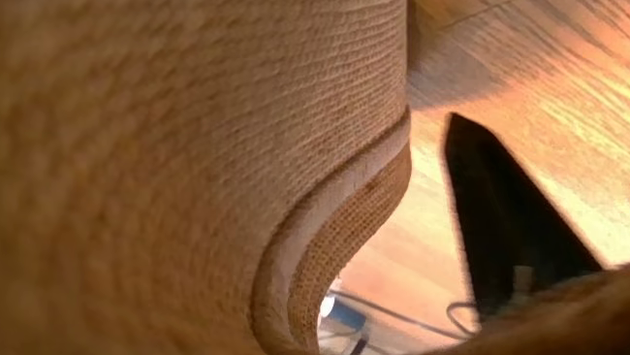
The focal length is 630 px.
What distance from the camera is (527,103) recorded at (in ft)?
0.869

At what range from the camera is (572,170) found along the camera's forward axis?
1.001 feet

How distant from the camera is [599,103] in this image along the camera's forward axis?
0.249 meters

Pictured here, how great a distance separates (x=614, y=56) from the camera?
221 millimetres

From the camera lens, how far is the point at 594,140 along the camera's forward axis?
0.276m

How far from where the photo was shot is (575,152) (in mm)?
290

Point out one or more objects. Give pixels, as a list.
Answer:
- tan woven backing [88,51]

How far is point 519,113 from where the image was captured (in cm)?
27.5

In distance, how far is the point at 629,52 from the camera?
0.216 m
